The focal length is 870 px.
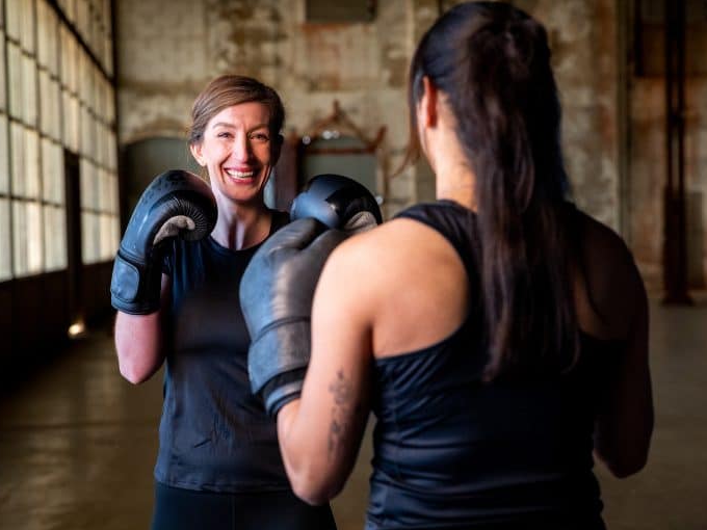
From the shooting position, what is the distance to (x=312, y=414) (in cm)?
113

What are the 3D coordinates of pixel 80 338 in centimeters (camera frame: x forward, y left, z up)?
(967, 301, -81)

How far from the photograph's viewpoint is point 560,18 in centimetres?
1496

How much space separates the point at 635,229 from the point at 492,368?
1485 cm

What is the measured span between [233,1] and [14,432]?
11.1 meters

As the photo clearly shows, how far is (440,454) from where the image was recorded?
1.11 meters

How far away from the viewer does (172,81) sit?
14831mm

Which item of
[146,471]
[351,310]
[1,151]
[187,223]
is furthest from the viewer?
[1,151]

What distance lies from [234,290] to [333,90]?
13341mm

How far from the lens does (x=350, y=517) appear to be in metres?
3.65

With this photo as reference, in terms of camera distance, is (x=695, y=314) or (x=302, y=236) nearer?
(x=302, y=236)

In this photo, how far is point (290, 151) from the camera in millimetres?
14595

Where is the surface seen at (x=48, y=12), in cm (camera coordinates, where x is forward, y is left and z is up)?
(898, 313, 258)

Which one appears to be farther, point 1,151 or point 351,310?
point 1,151

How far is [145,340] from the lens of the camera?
1783mm

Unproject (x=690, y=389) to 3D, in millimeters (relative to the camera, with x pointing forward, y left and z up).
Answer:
(6144, -2381, -877)

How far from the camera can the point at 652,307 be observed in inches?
468

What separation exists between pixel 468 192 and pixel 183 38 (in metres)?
14.5

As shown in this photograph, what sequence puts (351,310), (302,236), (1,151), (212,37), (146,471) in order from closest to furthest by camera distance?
(351,310)
(302,236)
(146,471)
(1,151)
(212,37)

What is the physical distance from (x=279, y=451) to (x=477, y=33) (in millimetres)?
993

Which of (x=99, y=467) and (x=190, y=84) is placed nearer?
(x=99, y=467)

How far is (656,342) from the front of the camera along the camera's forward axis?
8460 mm

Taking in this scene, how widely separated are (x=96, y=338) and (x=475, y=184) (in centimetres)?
909
